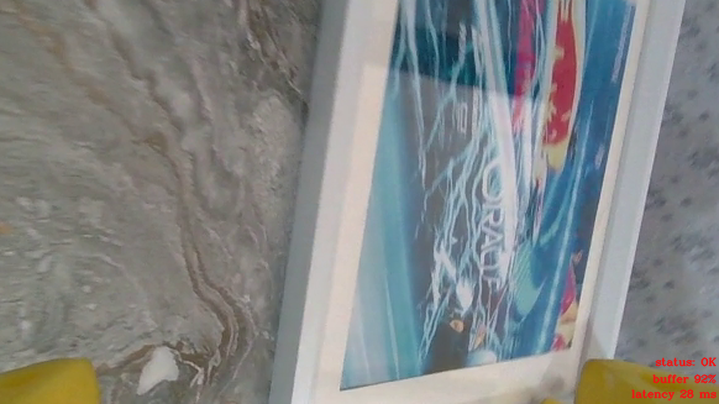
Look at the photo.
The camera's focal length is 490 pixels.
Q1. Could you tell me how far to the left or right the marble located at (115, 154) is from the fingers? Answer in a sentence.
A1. To line the gripper up with the marble located at (115, 154), it needs to move 72 mm left.

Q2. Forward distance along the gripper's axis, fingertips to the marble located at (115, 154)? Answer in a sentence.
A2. Counting only the direction the gripper points, the marble located at (115, 154) is ahead of the jaw tips by 80 mm.

